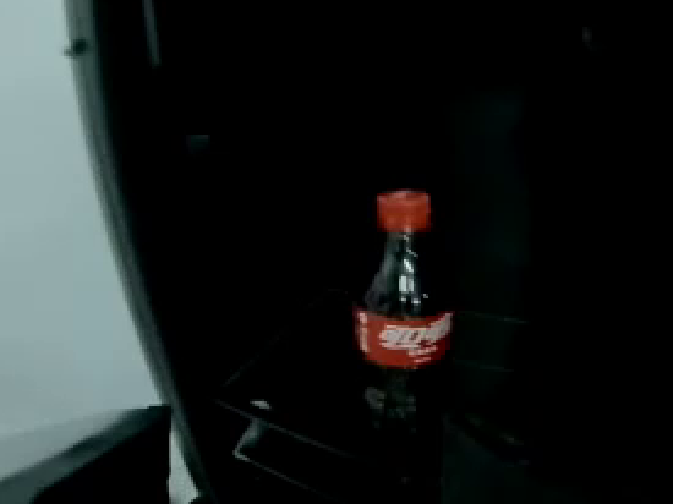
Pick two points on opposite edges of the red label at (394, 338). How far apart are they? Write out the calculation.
Actual size ≈ 5.3 cm
Edge pixels: (357, 338), (448, 340)
Size in the image = √((448 - 357)² + (340 - 338)²) = 91 px
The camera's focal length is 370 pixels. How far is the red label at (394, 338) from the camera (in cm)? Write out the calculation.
Distance from the camera = focal length × actual size / size in the image = 370 × 5.3 / 91 = 21.5 cm
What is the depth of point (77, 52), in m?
0.187
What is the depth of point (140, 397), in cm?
61.1
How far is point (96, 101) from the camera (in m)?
0.191
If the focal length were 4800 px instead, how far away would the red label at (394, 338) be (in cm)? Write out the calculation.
Distance from the camera = focal length × actual size / size in the image = 4800 × 5.3 / 91 = 279.6 cm
